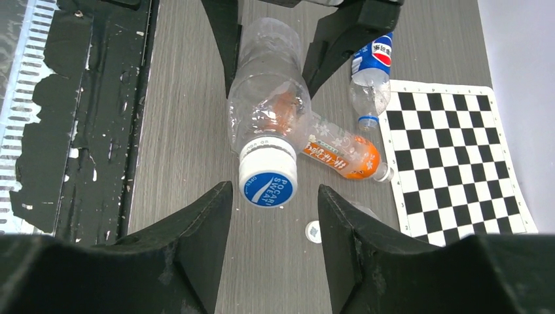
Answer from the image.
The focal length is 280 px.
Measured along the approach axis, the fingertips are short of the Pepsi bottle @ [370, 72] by 30.5 cm.
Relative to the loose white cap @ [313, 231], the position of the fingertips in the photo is higher.
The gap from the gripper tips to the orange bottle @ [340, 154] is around 25.1 cm.
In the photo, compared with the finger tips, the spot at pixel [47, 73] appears higher.
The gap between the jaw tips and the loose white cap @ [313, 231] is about 27.2 cm.
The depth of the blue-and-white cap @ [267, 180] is 13.8 cm.
